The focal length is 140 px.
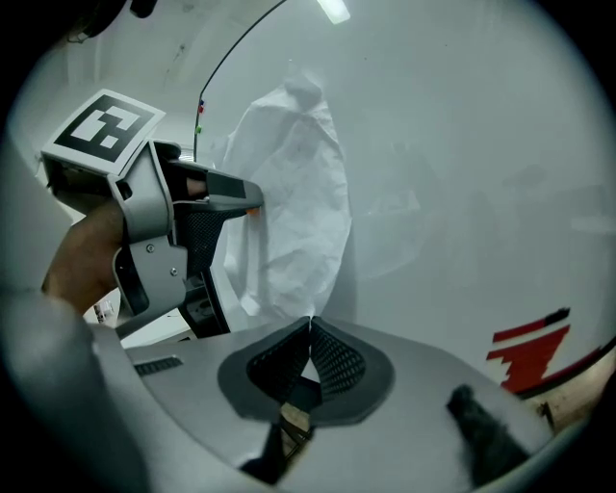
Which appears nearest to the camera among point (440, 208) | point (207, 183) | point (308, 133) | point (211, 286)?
point (440, 208)

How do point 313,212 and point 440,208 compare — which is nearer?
point 440,208

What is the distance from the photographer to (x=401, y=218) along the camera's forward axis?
9.1cm

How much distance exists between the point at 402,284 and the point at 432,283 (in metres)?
0.022

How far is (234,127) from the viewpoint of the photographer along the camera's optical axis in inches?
7.49

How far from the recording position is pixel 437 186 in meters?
0.074

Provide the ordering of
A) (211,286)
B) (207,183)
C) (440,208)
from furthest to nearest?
(211,286)
(207,183)
(440,208)

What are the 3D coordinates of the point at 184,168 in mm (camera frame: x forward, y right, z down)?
(81, -95, -59)

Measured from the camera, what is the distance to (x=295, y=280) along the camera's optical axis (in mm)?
147

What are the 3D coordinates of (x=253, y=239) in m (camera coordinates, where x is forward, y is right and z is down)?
(0.186, -0.076, -0.009)

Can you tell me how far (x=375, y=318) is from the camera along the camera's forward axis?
0.111m

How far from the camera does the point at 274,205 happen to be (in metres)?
0.156

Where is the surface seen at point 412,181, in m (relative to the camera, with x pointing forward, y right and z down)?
(0.083, 0.070, -0.044)

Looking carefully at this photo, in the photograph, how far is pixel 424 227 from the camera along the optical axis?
0.273 ft

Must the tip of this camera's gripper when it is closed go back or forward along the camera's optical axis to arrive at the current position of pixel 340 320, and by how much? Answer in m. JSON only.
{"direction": "forward", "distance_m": 0.025}

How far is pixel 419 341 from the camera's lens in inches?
3.58

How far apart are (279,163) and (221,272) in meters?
0.255

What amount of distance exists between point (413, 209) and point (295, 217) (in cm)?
10.0

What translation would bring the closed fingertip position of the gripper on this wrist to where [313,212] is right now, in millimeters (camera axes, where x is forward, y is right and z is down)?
(22, 10, -83)

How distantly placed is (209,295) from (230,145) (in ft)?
1.164

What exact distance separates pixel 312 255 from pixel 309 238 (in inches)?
0.63

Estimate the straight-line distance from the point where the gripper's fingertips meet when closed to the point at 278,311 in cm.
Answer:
6.8

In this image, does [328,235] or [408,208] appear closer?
[408,208]

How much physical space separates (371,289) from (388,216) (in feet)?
0.194

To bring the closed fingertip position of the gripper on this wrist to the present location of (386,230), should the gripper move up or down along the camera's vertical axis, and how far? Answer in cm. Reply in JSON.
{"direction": "up", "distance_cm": 6.4}

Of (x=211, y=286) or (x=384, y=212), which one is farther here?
(x=211, y=286)

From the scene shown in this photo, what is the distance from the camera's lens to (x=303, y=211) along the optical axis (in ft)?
0.440
